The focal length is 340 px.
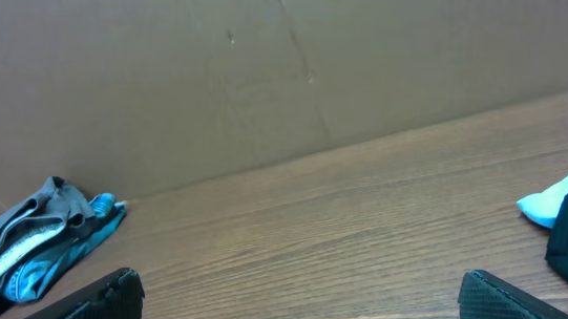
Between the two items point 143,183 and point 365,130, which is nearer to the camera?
point 365,130

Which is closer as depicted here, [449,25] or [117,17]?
[449,25]

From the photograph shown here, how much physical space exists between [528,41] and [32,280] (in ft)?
2.80

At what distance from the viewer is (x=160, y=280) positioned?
1.521 feet

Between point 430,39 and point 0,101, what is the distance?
2.733ft

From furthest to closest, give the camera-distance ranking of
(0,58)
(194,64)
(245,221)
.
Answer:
(0,58)
(194,64)
(245,221)

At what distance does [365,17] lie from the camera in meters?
0.54

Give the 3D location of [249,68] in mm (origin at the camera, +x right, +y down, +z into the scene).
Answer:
(-61, -161, 608)

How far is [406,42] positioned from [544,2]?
20.5 centimetres

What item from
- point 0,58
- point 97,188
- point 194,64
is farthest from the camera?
point 97,188

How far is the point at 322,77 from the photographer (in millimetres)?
598

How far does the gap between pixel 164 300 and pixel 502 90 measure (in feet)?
2.00

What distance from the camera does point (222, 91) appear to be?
63.6 cm

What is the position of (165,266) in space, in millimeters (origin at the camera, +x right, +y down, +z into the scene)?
(-169, 152, 492)

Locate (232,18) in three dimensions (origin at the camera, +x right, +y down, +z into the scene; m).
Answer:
(-0.085, -0.235, 0.572)

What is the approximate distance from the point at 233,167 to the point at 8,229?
0.37 m

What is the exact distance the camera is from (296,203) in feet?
1.71

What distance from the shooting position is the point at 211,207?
0.61 meters

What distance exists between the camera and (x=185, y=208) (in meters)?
0.65

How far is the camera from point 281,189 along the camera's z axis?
1.893ft

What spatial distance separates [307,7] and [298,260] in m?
0.39

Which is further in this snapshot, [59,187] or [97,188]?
[97,188]

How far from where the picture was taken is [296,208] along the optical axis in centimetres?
50.7
